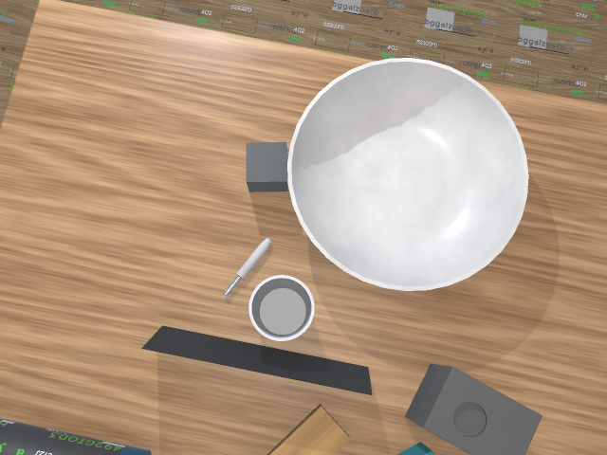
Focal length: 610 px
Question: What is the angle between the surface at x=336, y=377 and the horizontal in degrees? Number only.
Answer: 70

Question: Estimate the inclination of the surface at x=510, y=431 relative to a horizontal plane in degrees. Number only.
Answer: 0

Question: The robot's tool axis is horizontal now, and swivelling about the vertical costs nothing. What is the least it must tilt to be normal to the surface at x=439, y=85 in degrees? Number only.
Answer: 36

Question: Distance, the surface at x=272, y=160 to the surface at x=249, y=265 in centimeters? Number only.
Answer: 8.1

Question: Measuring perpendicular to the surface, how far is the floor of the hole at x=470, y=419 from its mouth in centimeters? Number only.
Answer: 0.3

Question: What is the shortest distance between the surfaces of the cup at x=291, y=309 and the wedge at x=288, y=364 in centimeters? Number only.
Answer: 0.9

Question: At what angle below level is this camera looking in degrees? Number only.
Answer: 79

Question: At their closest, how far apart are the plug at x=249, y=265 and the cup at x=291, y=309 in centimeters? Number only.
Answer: 1.9

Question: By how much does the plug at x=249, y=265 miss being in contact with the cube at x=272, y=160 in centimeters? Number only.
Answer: 3.7

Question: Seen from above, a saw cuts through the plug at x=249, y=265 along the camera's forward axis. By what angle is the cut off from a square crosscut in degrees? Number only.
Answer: 52

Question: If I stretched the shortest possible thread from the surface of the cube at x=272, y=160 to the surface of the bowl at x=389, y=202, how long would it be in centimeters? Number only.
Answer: 0.5

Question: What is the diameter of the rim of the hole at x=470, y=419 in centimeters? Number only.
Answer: 2.2

